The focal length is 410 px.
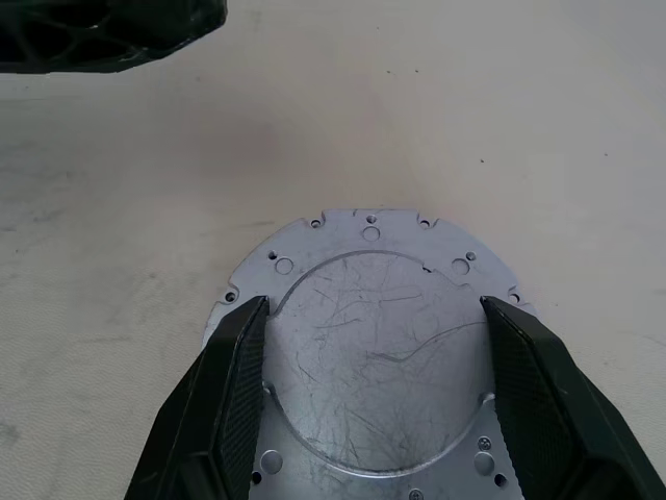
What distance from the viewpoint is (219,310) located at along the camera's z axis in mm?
105

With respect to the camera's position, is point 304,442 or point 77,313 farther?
point 77,313

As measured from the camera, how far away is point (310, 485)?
86mm

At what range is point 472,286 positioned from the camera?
0.351ft

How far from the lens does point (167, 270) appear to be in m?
0.138

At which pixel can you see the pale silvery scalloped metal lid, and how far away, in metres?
[375,345], 0.098 metres

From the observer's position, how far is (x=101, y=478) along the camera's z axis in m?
0.108

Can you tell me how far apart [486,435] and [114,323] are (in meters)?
0.111

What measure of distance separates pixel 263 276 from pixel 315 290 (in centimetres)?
1.5

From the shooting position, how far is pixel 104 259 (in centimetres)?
13.8

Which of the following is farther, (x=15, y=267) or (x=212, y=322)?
(x=15, y=267)

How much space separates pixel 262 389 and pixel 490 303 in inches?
2.31

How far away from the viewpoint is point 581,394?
0.223 feet

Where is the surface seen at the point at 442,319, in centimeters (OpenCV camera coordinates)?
(2.9, 1.9, 10.2)

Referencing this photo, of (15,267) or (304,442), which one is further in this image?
(15,267)

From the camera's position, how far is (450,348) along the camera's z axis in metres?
0.098

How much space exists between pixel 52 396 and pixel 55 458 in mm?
17

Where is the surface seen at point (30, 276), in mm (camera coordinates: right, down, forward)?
(-100, 11, 134)
